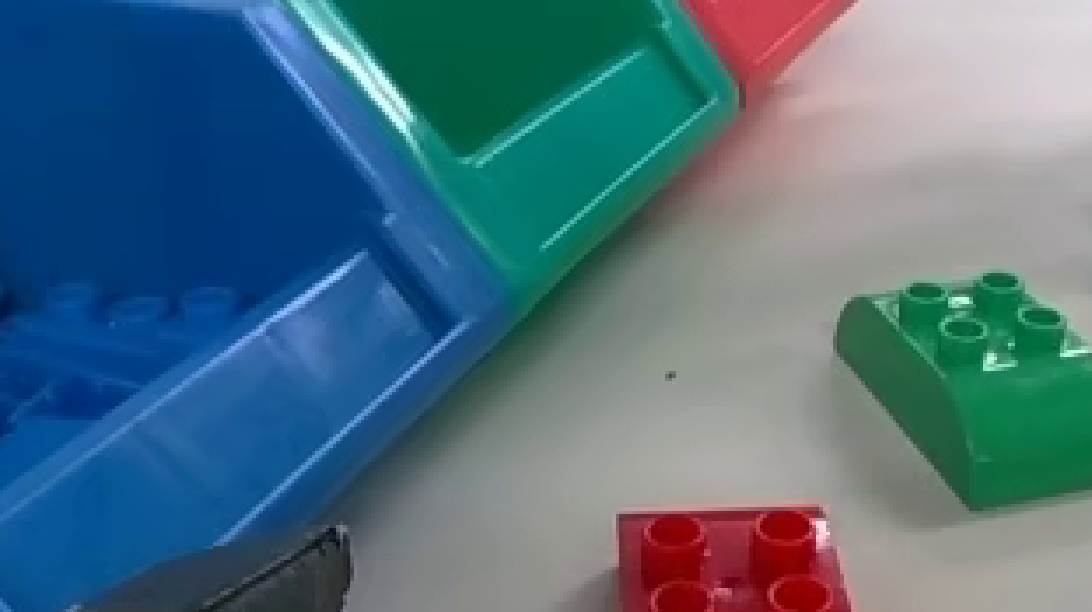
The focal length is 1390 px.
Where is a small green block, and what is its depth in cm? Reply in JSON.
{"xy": [985, 375], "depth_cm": 25.0}
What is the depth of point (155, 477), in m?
0.18
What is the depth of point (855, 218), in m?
0.35
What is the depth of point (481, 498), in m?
0.25
